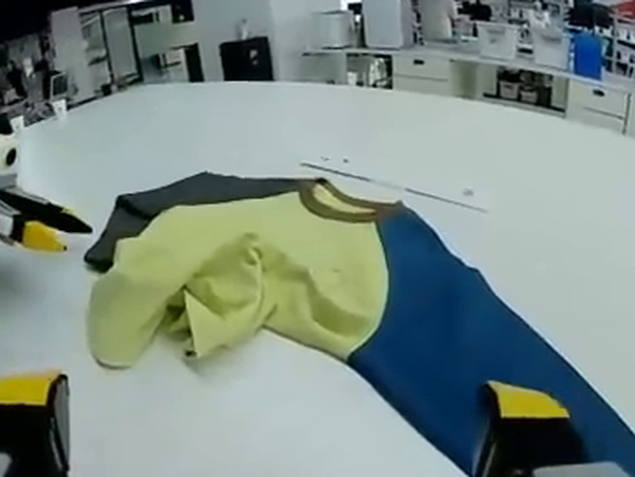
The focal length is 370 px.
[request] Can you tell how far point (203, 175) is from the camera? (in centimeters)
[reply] Measured from the camera, point (203, 175) is 56.3cm away.
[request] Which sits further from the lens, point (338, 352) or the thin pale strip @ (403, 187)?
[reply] In this photo, of the thin pale strip @ (403, 187) and point (338, 352), the more distant one is the thin pale strip @ (403, 187).
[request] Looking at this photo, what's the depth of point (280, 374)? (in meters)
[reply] Point (280, 374) has a depth from the camera of 0.254m.
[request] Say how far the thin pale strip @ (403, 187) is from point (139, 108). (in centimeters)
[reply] distance from the thin pale strip @ (403, 187) to point (139, 108) is roughly 110.6cm
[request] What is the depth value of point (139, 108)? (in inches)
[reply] Relative to the camera, point (139, 108) sits at a depth of 46.6in.
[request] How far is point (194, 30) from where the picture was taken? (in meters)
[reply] Point (194, 30) sits 2.954m from the camera.
